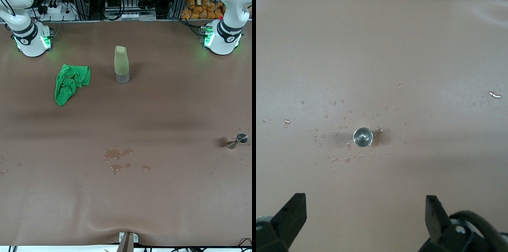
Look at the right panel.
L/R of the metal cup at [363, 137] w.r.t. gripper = Left.
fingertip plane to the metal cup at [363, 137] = 43.0 cm.
